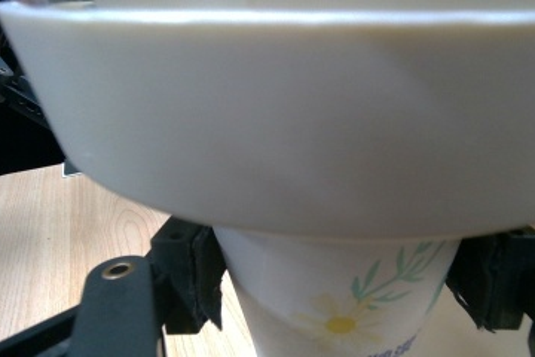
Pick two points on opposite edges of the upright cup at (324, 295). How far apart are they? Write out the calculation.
Actual size ≈ 4.7 cm
Opposite edges: (236, 291), (435, 302)
Size in pixels = √((435 − 236)² + (302 − 291)²) = 199 px
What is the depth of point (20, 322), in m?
0.21
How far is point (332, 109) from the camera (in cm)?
3.6
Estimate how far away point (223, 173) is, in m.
0.04
